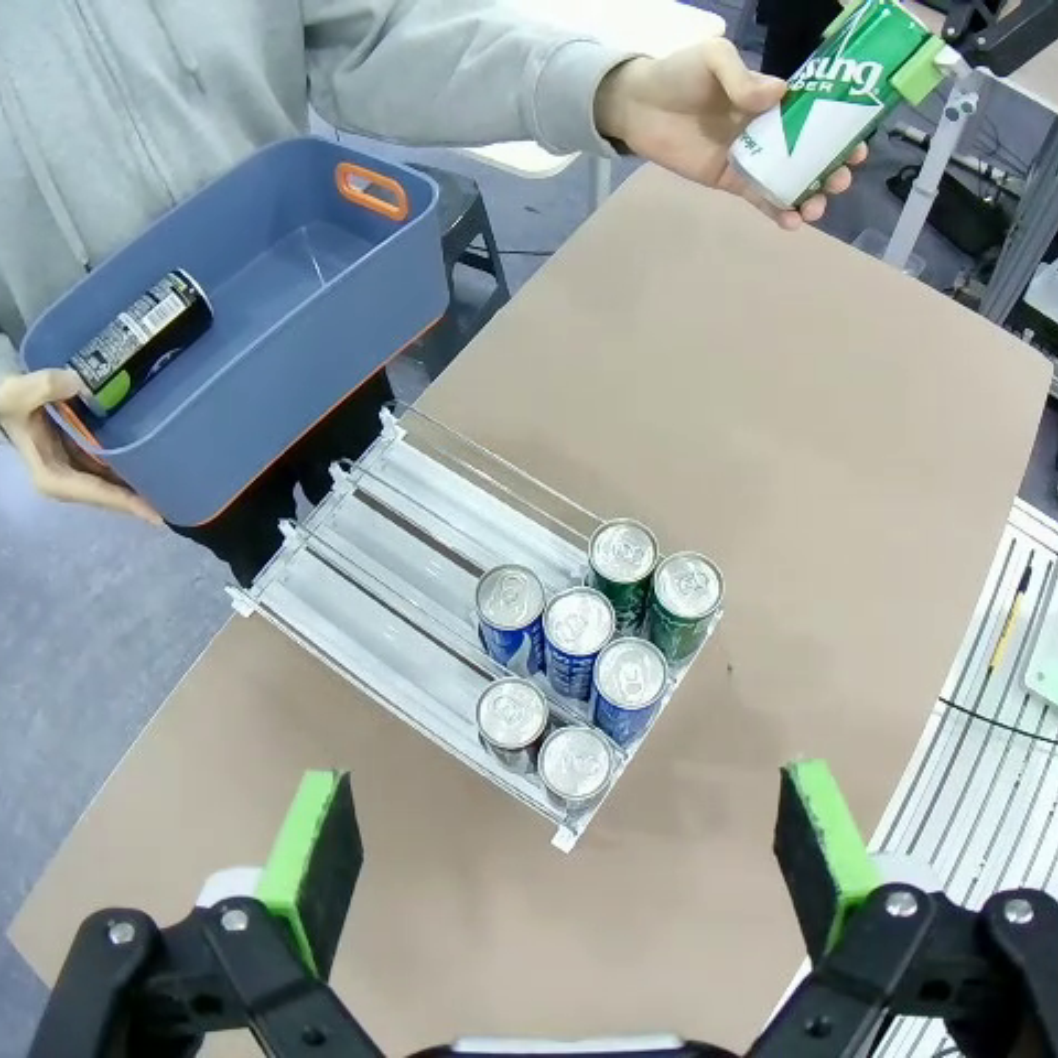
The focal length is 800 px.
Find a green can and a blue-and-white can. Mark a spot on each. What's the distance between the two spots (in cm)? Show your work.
Green can: at (686, 589), depth ≈ 56.8 cm
Blue-and-white can: at (633, 673), depth ≈ 54.1 cm
Difference in the image plane ≈ 6.9 cm
Depth difference = 56.8 − 54.1 = 2.7 cm
Distance = √(difference in the image plane² + depth difference²) = √(6.9² + 2.7²) = 7.4 cm
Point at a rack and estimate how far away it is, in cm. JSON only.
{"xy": [373, 574], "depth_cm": 71.7}
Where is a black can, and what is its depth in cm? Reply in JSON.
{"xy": [173, 314], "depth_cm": 50.9}
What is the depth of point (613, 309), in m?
0.86
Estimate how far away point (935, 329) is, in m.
0.87
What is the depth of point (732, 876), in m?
0.61
